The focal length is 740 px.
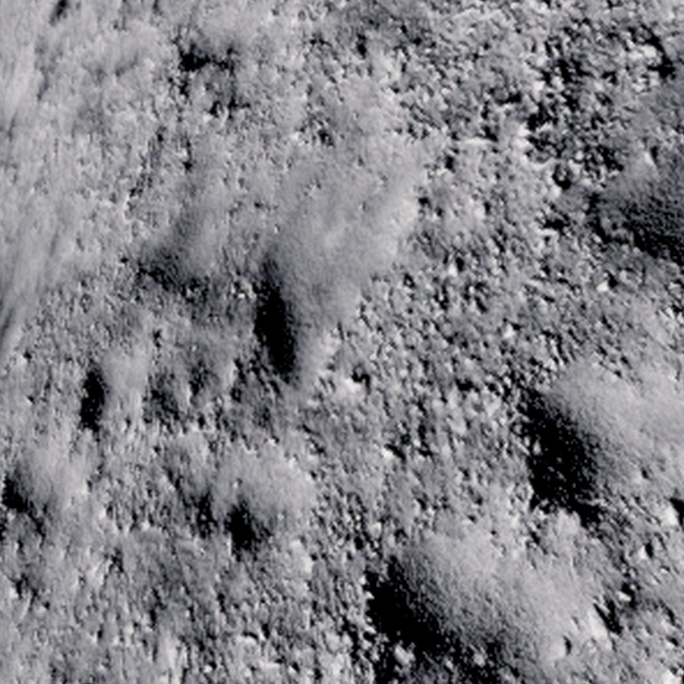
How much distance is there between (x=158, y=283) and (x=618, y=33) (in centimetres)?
378

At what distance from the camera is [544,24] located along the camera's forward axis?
15.3 feet

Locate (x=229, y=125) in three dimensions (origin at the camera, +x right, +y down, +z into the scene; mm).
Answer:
(-822, -1640, 6662)

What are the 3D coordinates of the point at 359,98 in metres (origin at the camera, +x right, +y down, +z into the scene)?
(0.18, -1.61, 5.61)

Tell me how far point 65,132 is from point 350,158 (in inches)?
183

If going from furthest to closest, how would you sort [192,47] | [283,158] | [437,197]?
[192,47], [283,158], [437,197]

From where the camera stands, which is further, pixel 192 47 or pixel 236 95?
pixel 192 47

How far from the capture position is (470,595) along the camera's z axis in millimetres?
3137

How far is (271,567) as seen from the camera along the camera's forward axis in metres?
4.05

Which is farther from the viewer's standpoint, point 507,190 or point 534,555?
point 507,190

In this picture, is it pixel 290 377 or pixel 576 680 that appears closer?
pixel 576 680

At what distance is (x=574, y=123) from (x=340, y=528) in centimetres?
250

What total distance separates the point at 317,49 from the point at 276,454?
10.9 ft

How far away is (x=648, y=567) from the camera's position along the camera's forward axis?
2.67 m

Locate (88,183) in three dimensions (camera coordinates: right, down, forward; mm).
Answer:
(-2321, -1386, 8032)

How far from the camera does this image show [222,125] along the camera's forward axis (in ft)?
22.1

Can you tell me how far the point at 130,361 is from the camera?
6048 mm

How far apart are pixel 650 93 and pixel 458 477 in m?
2.18

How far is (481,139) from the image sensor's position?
457 centimetres

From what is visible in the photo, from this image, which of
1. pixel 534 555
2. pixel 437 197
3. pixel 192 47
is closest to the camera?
pixel 534 555

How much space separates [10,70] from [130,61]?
10.5ft

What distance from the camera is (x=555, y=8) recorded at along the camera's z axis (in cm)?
465

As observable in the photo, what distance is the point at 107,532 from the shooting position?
5.23m
